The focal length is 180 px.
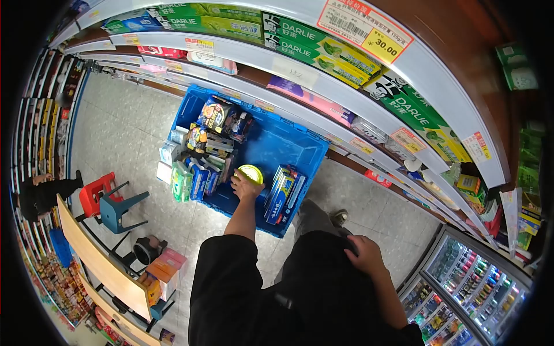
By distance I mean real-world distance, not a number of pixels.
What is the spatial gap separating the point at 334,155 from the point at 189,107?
0.971 metres

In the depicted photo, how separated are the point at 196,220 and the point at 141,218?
2.443 ft

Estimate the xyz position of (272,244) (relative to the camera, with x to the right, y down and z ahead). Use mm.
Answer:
(-100, 626, 1551)

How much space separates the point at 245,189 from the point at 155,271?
1443 mm

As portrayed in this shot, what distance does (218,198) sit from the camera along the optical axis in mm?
757

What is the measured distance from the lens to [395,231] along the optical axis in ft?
5.219

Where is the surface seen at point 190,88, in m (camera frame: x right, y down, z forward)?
(-0.363, -0.344, 0.564)

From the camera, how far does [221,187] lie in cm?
77.6

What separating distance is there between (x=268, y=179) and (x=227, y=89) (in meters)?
0.499

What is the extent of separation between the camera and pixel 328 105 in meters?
0.369

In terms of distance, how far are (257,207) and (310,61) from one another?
2.339 ft

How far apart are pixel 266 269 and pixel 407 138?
1724mm

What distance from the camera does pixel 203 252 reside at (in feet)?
1.196

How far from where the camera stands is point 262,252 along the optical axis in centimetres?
159.8

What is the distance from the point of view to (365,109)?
0.805 ft

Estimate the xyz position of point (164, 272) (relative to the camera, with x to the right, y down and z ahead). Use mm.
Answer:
(-1133, 916, 1218)

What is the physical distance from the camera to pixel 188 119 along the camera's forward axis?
64.1cm

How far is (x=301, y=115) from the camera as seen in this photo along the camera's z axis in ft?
1.372

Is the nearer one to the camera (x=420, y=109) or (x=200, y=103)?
(x=420, y=109)
